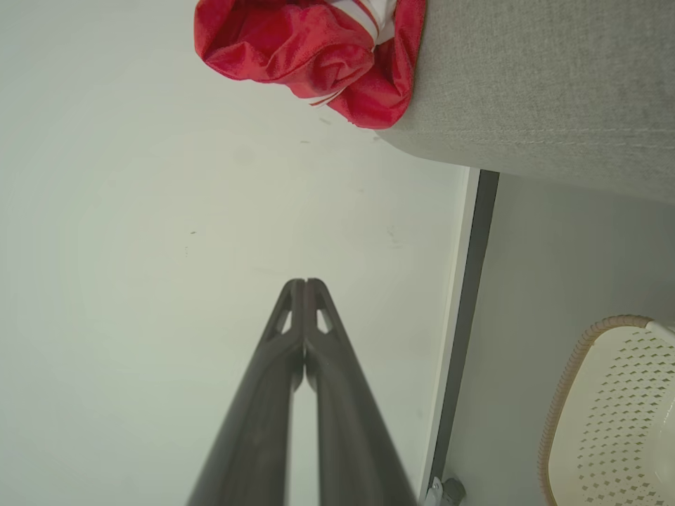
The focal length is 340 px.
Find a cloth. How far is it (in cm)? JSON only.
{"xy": [301, 44], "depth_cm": 20.3}
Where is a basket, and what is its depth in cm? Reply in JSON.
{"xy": [654, 441], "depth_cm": 40.6}
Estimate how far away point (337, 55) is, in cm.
20.6
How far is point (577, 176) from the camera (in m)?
0.197
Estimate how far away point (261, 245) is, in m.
0.660
